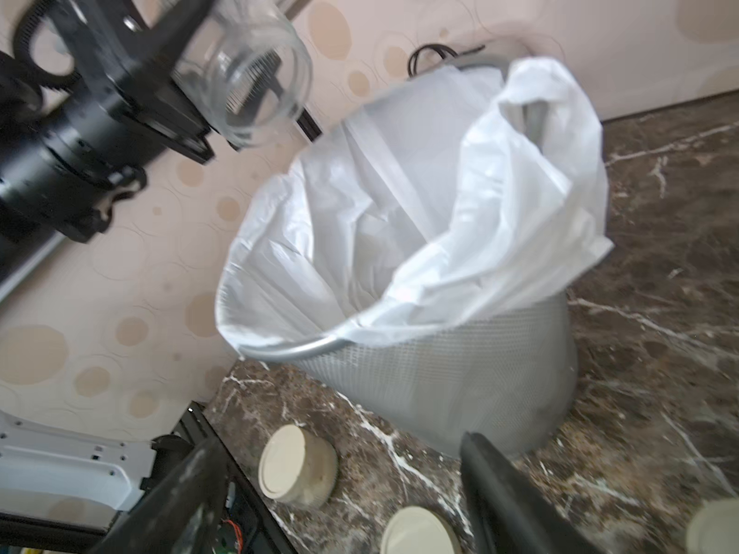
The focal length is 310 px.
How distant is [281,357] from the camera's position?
0.512 ft

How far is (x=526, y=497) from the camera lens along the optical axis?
0.071 metres

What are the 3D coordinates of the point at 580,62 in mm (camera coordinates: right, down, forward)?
(327, -313, 513)

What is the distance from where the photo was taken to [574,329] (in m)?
0.366

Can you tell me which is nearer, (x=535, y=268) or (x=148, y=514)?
(x=148, y=514)

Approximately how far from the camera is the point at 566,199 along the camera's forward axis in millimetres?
128

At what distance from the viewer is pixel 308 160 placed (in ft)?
1.019

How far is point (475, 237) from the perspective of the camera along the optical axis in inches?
4.90

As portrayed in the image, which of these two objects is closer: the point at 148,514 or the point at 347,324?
the point at 148,514

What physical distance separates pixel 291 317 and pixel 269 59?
186 mm

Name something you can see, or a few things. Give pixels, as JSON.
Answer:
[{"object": "clear glass jar", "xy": [256, 76]}]

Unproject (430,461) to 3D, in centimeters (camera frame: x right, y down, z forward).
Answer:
(6.8, 19.8, 36.4)

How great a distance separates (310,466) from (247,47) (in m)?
0.395

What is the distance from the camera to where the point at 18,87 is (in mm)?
170

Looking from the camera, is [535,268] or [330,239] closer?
[535,268]

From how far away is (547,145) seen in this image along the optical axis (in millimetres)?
148

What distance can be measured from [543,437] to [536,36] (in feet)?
1.786

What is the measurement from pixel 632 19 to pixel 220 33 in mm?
561
